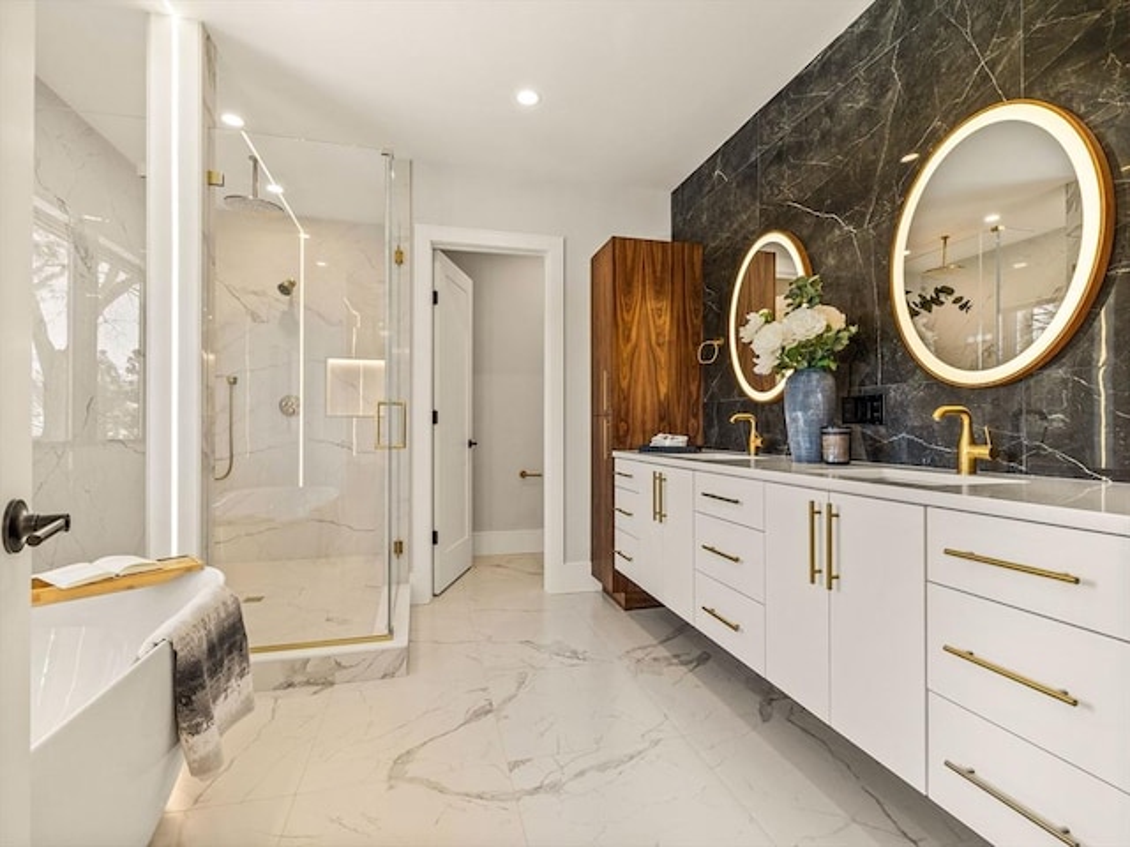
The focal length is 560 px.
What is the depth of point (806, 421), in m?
2.05
